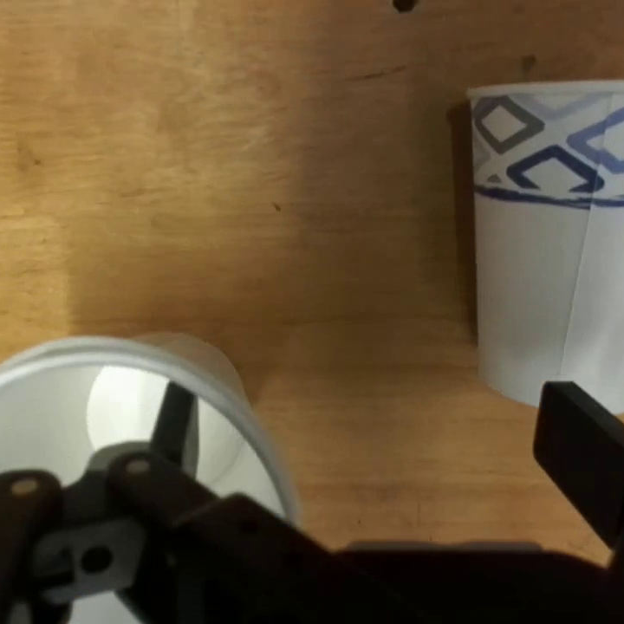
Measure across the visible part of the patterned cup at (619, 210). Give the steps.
Physical size ~ 9.7 cm
Edge pixels: (618, 80), (623, 412)
Size in the image = sqrt((623 - 618)**2 + (412 - 80)**2) = 332 px
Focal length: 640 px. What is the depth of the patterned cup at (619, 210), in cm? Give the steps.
Depth = focal length * physical size / size in the image = 640 * 9.7 / 332 = 18.7 cm
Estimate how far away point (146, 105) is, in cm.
23.2
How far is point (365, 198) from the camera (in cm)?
23.4
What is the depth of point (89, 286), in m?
0.25
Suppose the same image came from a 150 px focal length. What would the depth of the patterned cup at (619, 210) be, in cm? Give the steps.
Depth = focal length * physical size / size in the image = 150 * 9.7 / 332 = 4.4 cm
